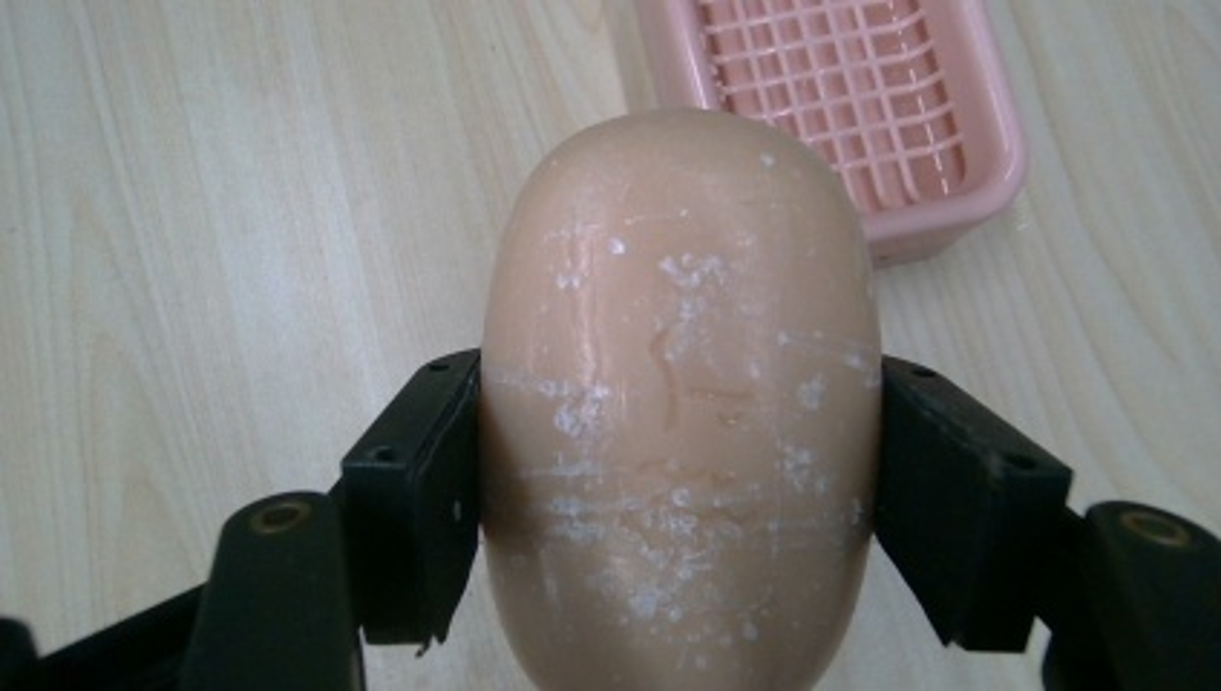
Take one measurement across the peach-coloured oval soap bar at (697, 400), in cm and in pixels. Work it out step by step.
True size ~ 5.2 cm
Opposite edges: (482, 400), (879, 400)
Size in the image = 879 - 482 = 397 px
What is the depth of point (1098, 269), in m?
0.189
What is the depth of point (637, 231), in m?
0.073
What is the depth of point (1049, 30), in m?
0.200
